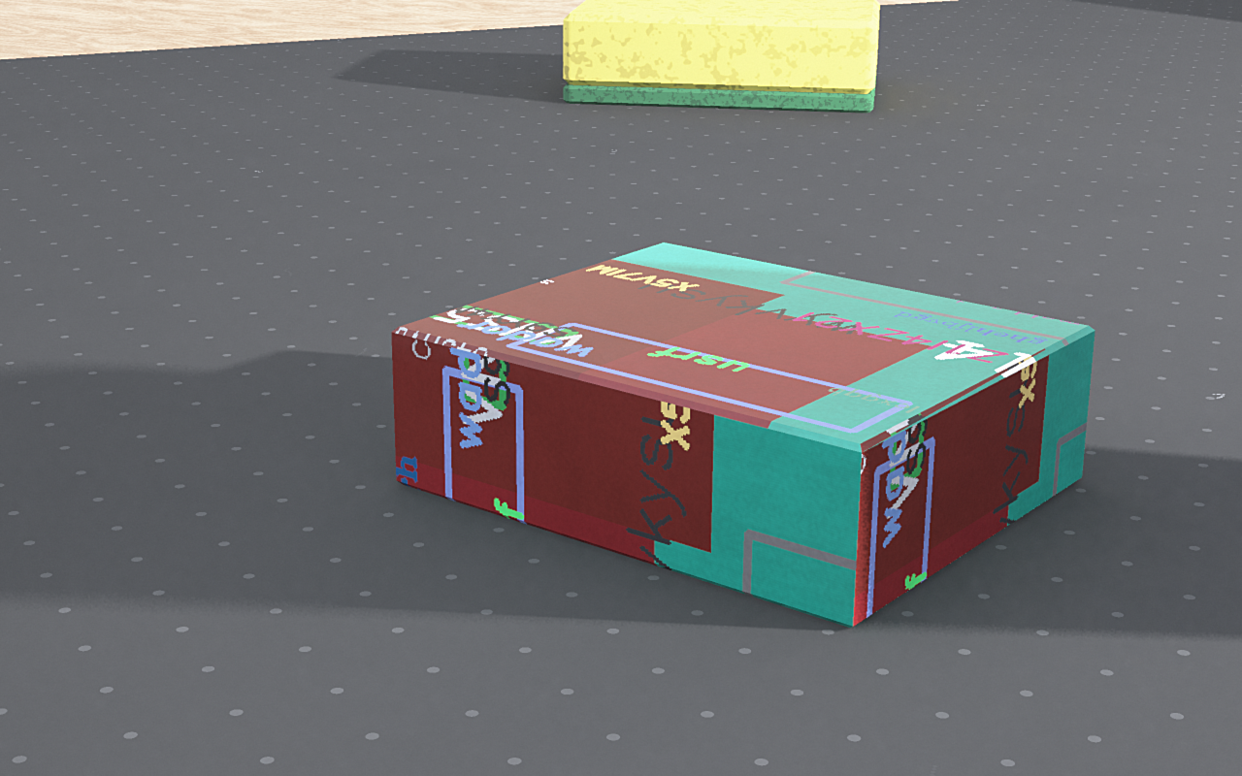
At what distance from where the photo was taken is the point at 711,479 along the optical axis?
260mm

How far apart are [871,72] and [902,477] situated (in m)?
0.374

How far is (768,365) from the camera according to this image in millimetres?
275

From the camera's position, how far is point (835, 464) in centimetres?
24.7

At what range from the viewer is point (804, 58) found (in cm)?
60.9

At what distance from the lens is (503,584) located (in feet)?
0.870

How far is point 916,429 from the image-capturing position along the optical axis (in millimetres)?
254

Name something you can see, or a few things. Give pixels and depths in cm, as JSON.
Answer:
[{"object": "sponge", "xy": [723, 53], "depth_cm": 61.2}]

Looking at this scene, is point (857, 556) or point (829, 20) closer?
point (857, 556)

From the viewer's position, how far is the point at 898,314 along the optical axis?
0.986 ft

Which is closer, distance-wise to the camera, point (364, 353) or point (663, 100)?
point (364, 353)

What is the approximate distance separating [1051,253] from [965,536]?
184mm

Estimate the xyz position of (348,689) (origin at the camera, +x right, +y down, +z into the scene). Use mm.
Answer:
(-34, 37, 235)

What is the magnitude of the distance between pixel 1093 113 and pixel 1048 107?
1.7cm

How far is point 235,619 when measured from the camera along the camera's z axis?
10.00 inches

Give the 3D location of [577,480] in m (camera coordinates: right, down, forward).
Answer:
(-0.006, 0.013, 0.276)

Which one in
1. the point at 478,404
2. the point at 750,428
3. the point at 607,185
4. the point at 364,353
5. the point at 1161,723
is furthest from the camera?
the point at 607,185

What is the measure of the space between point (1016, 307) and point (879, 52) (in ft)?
1.167
